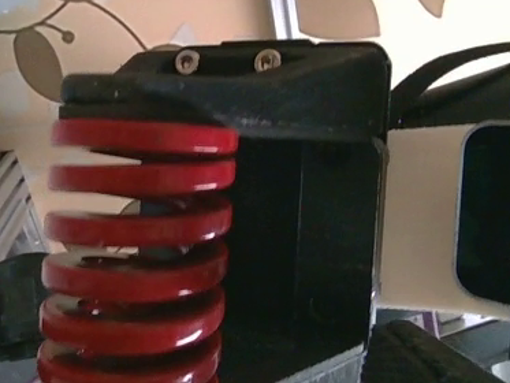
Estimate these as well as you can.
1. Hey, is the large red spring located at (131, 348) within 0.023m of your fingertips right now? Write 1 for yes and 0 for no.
1
